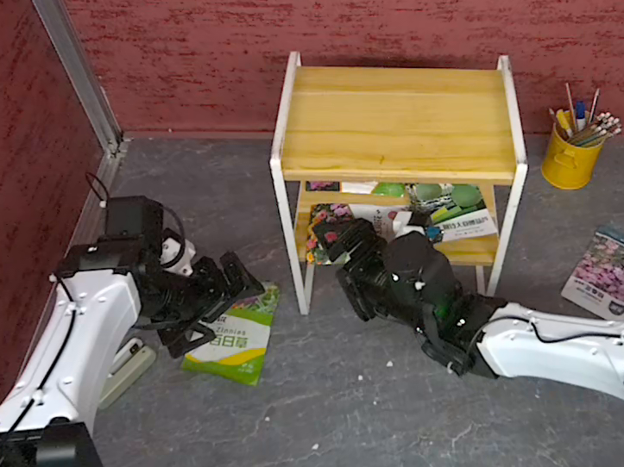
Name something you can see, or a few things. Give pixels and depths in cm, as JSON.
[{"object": "yellow pen cup", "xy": [572, 158], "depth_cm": 108.8}]
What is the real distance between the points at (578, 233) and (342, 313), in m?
0.441
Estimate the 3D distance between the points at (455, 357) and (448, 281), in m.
0.080
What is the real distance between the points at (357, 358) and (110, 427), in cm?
35.8
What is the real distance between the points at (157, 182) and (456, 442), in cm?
70.4
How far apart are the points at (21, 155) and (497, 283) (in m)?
0.754
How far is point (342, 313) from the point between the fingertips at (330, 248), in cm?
17.2
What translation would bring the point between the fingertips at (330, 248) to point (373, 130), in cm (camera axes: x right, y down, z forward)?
6.0, -15.4, -8.2
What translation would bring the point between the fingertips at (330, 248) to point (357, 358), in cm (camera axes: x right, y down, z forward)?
3.4, 17.4, 8.4
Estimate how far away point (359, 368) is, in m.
0.930
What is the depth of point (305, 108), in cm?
80.6
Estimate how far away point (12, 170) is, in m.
0.947
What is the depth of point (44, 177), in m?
1.041
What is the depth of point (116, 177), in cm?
119.8
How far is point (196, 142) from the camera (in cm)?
122.5
